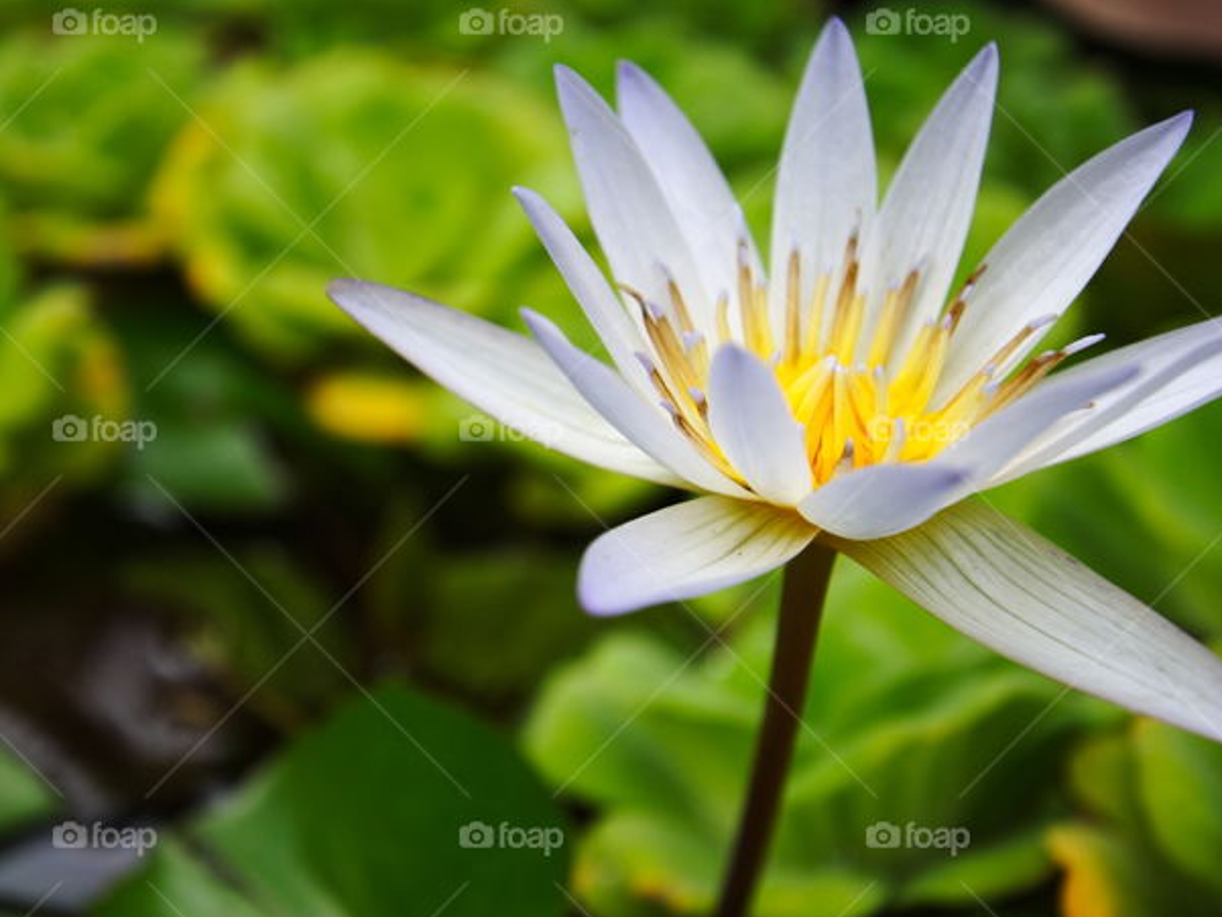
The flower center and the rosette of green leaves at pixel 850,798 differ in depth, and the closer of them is the flower center.
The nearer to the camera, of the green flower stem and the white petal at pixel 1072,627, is the white petal.
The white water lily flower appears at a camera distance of 190 mm.
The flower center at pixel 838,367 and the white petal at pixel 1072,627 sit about 37 mm from each other.
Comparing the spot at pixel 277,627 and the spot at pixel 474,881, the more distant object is the spot at pixel 277,627.
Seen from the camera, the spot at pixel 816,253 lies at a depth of 199 mm.
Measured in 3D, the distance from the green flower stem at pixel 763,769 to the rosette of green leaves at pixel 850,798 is 31 mm.
